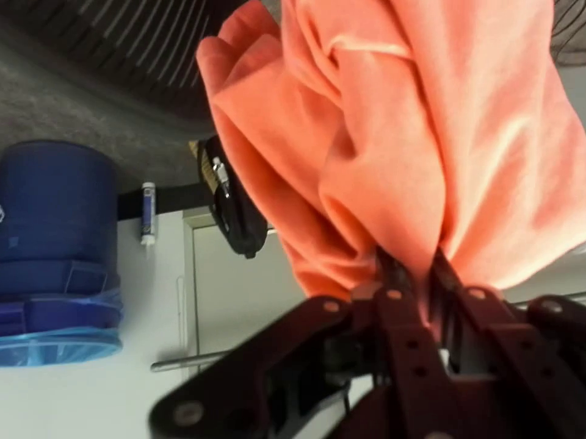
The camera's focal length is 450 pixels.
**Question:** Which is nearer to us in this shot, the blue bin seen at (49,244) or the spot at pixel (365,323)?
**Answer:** the spot at pixel (365,323)

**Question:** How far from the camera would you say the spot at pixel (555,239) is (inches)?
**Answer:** Roughly 6.7 in.

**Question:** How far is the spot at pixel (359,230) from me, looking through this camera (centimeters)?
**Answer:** Roughly 16.4 cm.

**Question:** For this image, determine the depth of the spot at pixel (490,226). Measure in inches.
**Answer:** Approximately 6.5 in.

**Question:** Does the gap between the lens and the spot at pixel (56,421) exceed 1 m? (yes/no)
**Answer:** yes

